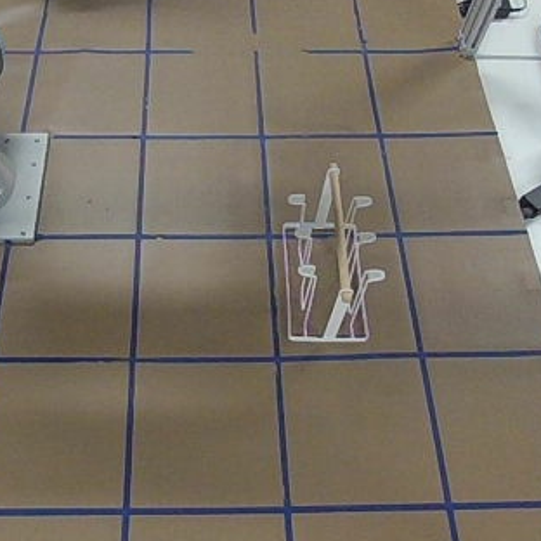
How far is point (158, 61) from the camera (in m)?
1.402
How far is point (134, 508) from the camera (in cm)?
94.5
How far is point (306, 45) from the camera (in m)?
1.425
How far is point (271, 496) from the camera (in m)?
0.952
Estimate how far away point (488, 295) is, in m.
1.113
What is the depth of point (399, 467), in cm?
97.5
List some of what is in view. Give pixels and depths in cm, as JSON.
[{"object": "white wire cup rack", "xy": [326, 286], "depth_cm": 111.2}]
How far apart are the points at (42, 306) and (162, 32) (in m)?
0.714
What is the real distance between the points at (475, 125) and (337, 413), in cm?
68.7
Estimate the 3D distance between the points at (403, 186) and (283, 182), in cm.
23.0
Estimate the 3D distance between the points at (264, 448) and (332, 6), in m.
1.043
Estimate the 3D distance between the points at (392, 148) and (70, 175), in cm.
64.1
